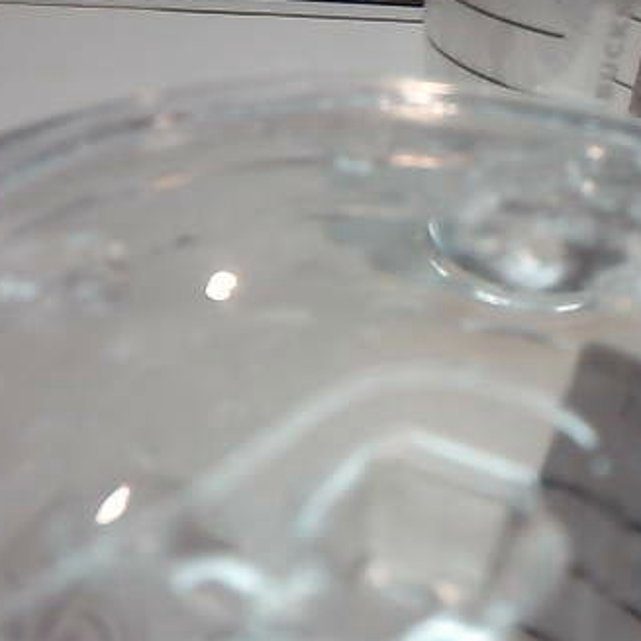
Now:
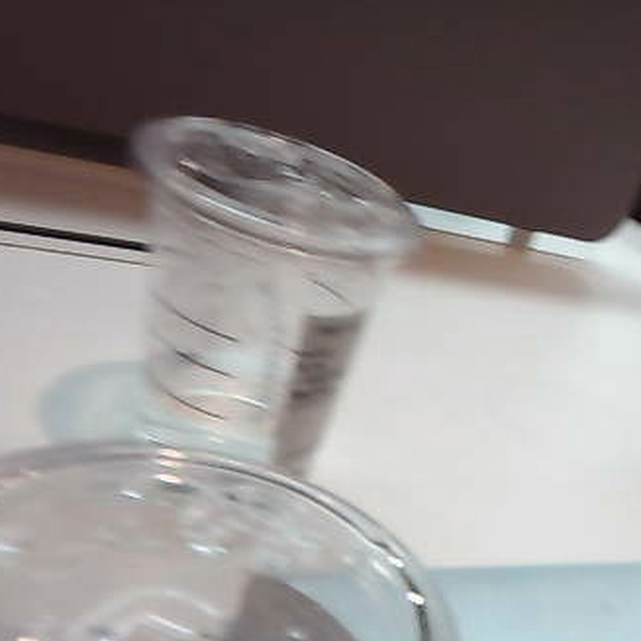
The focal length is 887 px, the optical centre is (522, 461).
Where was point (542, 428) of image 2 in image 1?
out of view
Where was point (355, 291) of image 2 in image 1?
out of view
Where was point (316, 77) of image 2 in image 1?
out of view
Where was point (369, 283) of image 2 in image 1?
out of view
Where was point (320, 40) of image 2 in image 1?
out of view
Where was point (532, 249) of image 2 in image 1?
out of view
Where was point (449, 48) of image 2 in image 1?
out of view
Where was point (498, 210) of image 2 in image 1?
out of view
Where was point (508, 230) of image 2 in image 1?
out of view
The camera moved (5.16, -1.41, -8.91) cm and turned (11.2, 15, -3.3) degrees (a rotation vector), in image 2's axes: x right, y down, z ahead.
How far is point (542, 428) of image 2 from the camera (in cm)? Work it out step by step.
In image 1: out of view, so can't triangulate
Depth ≈ 51.2 cm
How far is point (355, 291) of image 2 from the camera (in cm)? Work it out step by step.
In image 1: out of view, so can't triangulate
Depth ≈ 30.1 cm
